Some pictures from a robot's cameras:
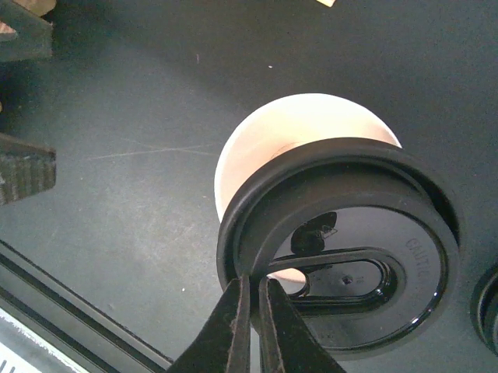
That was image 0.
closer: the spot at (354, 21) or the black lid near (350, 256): the black lid near (350, 256)
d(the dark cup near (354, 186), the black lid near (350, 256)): 2.3 centimeters
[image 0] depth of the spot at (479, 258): 23.1 centimeters
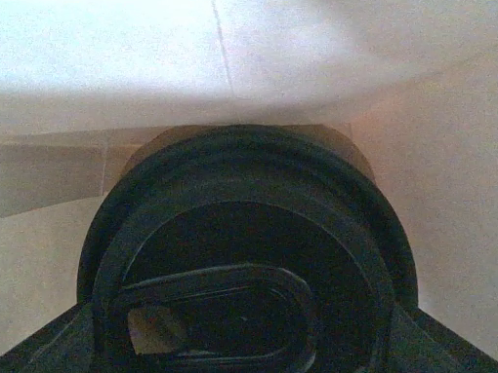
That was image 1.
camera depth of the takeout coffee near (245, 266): 8.2 centimeters
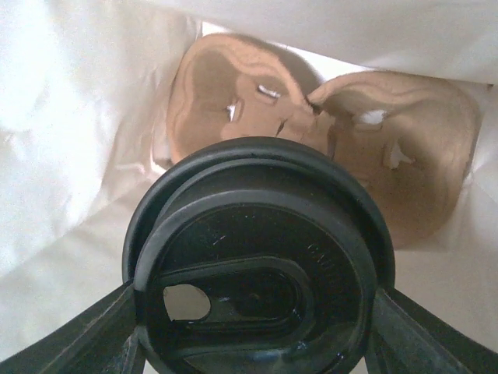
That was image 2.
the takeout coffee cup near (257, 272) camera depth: 8.4 centimeters
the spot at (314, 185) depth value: 8.6 centimeters
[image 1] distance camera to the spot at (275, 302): 8.5 centimeters
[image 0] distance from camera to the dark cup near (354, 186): 8.6 centimeters
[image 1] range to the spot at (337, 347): 8.7 centimeters
